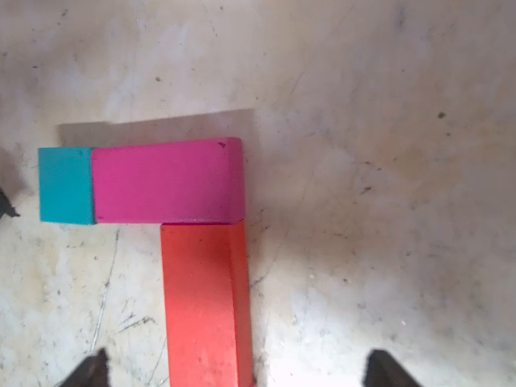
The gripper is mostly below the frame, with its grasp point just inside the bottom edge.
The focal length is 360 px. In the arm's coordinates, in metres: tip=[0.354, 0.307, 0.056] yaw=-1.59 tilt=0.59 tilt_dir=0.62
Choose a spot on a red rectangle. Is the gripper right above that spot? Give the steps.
Red rectangle: pixel (202, 251)
Where the gripper would land: (274, 324)
Offset right in the image ≈ -0.022 m
Offset up in the image ≈ 0.026 m
Image right, in the arm's axes = (cos(yaw), sin(yaw)) = (cos(-1.59), sin(-1.59)) = (-0.019, -1.000)
Image up, in the arm's axes = (-sin(yaw), cos(yaw)) = (1.000, -0.019)
Move = offset right × image right + offset up × image up = -0.022 × (-0.019, -1.000) + 0.026 × (1.000, -0.019) = (0.026, 0.022) m
New position = tip + move = (0.354, 0.307) + (0.026, 0.022) = (0.380, 0.329) m
Length of the move = √(0.026² + 0.022²) = 0.034 m
Lined up (within 0.02 m)? 0.034 ≥ 0.02, so no
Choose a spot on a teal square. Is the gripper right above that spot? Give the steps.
Teal square: pixel (66, 164)
Where the gripper would land: (274, 324)
Offset right in the image ≈ -0.085 m
Offset up in the image ≈ 0.055 m
Image right, in the arm's axes = (cos(yaw), sin(yaw)) = (cos(-1.59), sin(-1.59)) = (-0.019, -1.000)
Image up, in the arm's axes = (-sin(yaw), cos(yaw)) = (1.000, -0.019)
Move = offset right × image right + offset up × image up = -0.085 × (-0.019, -1.000) + 0.055 × (1.000, -0.019) = (0.057, 0.084) m
New position = tip + move = (0.354, 0.307) + (0.057, 0.084) = (0.411, 0.391) m
Length of the move = √(0.057² + 0.084²) = 0.102 m
Lined up (within 0.02 m)? 0.102 ≥ 0.02, so no
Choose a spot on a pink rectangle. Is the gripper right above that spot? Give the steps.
Pink rectangle: pixel (162, 182)
Where the gripper would land: (274, 324)
Offset right in the image ≈ -0.039 m
Offset up in the image ≈ 0.049 m
Image right, in the arm's axes = (cos(yaw), sin(yaw)) = (cos(-1.59), sin(-1.59)) = (-0.019, -1.000)
Image up, in the arm's axes = (-sin(yaw), cos(yaw)) = (1.000, -0.019)
Move = offset right × image right + offset up × image up = -0.039 × (-0.019, -1.000) + 0.049 × (1.000, -0.019) = (0.050, 0.038) m
New position = tip + move = (0.354, 0.307) + (0.050, 0.038) = (0.404, 0.345) m
Length of the move = √(0.050² + 0.038²) = 0.063 m
Lined up (within 0.02 m)? 0.063 ≥ 0.02, so no
